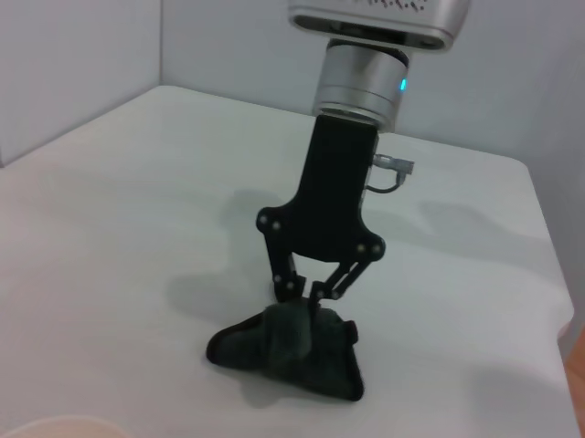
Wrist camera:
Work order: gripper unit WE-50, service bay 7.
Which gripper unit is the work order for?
The work order is for gripper unit WE-50.

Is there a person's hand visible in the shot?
No, none visible.

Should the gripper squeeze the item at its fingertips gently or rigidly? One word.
Gently

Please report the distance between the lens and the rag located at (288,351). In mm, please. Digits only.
346

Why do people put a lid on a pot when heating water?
A lid keeps heat and steam in, so the water boils faster.

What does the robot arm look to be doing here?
It seems to be picking up or putting down a dark cloth on a white table.

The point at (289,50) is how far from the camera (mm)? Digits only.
856

